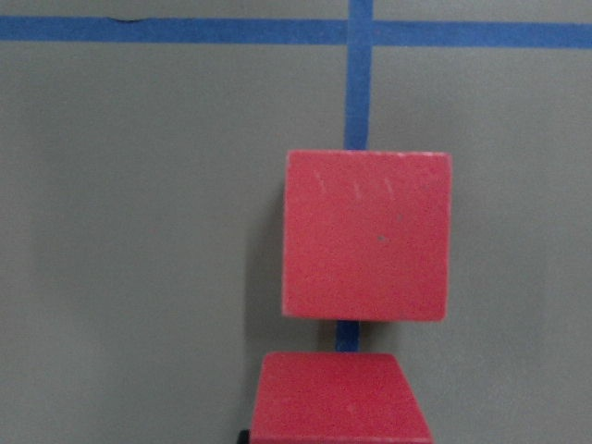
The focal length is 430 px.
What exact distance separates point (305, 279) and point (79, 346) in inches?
4.65

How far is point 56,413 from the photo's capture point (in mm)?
189

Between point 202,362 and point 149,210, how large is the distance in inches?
2.72

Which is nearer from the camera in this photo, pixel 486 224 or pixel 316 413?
pixel 316 413

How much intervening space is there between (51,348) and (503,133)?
0.213m

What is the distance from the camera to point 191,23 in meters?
0.176

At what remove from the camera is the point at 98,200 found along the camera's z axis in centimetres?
18.2

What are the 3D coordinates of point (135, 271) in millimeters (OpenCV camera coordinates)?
(-69, 22, 183)

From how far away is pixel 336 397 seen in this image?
0.132m

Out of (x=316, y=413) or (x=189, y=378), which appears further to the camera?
(x=189, y=378)

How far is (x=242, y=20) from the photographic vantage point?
0.573 feet

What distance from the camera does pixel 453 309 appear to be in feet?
0.587

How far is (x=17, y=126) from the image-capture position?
0.181 metres

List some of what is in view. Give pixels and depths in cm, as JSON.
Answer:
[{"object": "held red block", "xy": [341, 399], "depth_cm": 13.1}, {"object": "resting red block", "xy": [368, 237], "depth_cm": 12.9}]

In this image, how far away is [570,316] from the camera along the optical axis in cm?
17.7

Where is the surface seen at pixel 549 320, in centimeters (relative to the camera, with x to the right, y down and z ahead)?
(10.6, 4.2, 17.8)

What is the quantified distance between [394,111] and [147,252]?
0.119 m

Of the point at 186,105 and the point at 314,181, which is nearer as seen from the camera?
the point at 314,181
